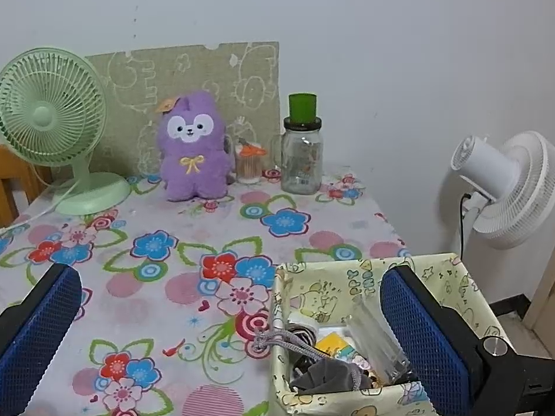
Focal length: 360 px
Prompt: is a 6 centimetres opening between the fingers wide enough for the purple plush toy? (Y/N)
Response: N

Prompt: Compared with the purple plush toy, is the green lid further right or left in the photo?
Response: right

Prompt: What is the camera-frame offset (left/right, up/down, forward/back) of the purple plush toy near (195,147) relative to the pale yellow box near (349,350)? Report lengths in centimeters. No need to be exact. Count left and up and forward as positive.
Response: 17, 20, 41

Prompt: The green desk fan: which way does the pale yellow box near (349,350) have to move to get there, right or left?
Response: left

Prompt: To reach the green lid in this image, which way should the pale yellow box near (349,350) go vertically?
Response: up

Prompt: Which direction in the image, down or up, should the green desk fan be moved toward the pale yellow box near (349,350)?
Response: down

